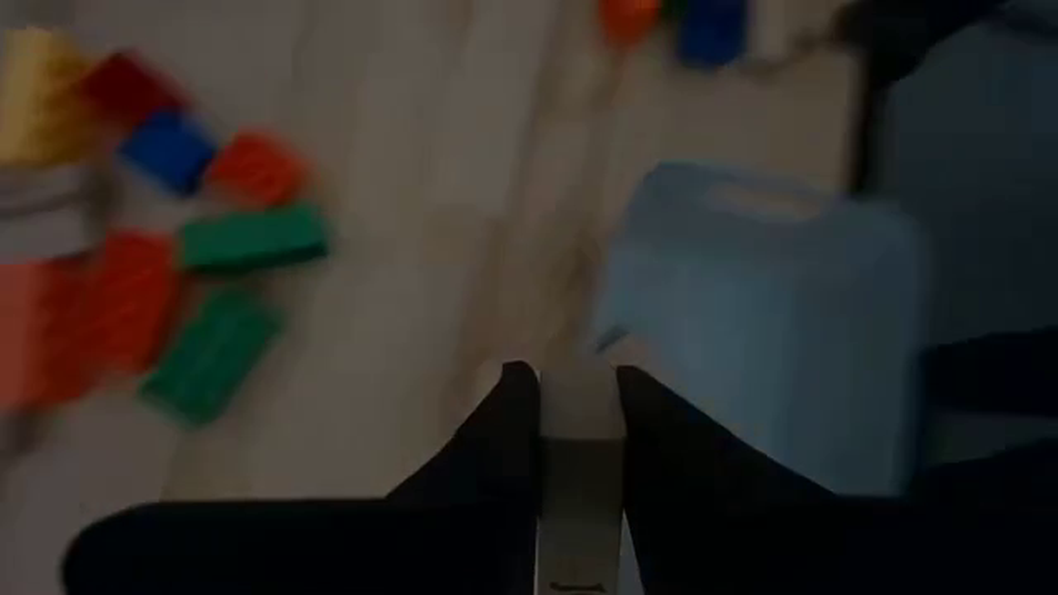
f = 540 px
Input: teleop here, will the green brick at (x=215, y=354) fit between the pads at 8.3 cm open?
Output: yes
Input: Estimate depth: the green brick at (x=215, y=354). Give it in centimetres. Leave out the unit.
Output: 25.5
